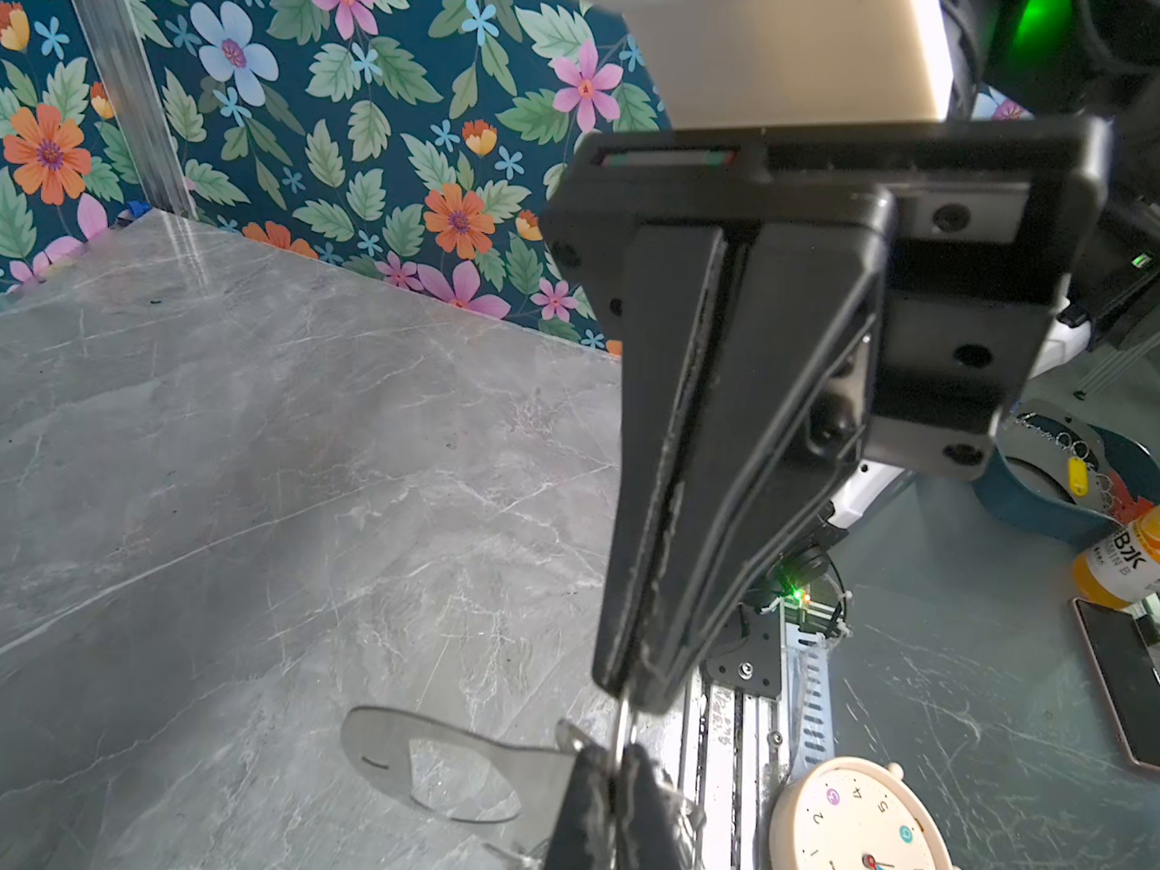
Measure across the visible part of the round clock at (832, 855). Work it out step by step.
Actual size ≈ 13.4 cm
Endpoints: (770, 855), (948, 855)
Size in the image = 948 − 770 = 178 px
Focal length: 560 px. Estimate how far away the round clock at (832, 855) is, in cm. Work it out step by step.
Depth = focal length × actual size / size in the image = 560 × 13.4 / 178 = 42.2 cm
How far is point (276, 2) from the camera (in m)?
0.553
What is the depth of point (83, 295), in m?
0.567
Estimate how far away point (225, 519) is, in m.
0.463
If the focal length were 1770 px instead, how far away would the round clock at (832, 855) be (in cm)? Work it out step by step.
Depth = focal length × actual size / size in the image = 1770 × 13.4 / 178 = 133.2 cm
